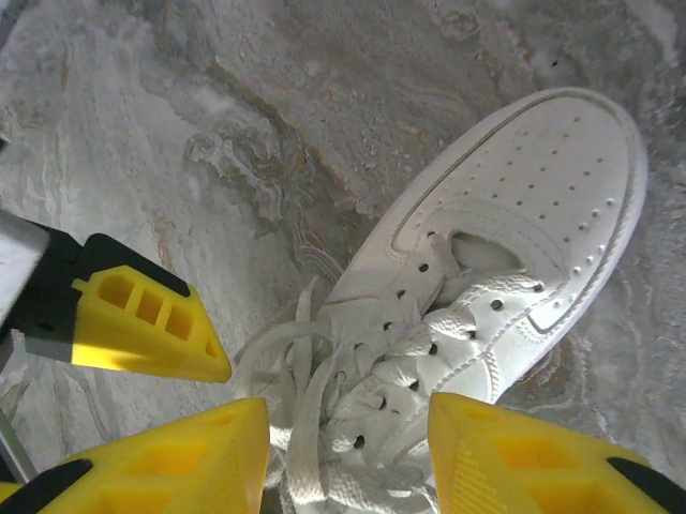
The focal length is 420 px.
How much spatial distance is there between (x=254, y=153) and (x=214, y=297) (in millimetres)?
99

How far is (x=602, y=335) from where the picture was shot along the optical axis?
187mm

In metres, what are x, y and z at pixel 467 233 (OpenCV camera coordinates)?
(0.045, -0.009, 0.153)

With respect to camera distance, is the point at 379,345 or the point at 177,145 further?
the point at 177,145

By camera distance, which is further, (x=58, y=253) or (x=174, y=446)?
(x=58, y=253)

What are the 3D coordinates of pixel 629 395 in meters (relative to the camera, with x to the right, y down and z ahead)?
(0.124, 0.060, 0.180)

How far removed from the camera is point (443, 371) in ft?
0.45

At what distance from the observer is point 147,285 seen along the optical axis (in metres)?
0.15

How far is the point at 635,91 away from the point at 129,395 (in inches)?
13.89

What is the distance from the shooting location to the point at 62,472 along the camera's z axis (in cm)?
6.2

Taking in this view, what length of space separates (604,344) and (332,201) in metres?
0.16

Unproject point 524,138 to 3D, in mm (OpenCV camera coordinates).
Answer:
(70, -46, 162)

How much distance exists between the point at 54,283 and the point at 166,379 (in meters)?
0.18

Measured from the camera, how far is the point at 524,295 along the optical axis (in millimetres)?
137

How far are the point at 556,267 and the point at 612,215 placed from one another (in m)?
0.03

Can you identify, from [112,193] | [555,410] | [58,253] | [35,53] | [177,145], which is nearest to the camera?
[58,253]

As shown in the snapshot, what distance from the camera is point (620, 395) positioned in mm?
181

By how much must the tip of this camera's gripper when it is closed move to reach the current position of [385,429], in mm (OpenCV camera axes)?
(12, 19, 38)

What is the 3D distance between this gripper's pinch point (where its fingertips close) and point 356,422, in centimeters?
3.8

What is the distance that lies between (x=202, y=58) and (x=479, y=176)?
249 mm

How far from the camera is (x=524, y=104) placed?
0.17 metres

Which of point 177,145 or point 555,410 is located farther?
point 177,145

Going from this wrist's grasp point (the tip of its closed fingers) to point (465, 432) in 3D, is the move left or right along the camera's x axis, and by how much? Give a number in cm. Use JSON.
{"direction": "right", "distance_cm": 2.0}

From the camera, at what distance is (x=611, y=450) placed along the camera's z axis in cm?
6.5

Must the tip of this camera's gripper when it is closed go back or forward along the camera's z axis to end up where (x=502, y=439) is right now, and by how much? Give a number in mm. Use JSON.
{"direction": "back", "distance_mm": 22}

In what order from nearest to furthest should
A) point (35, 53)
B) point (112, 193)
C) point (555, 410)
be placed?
point (555, 410) < point (112, 193) < point (35, 53)

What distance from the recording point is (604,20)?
206 millimetres
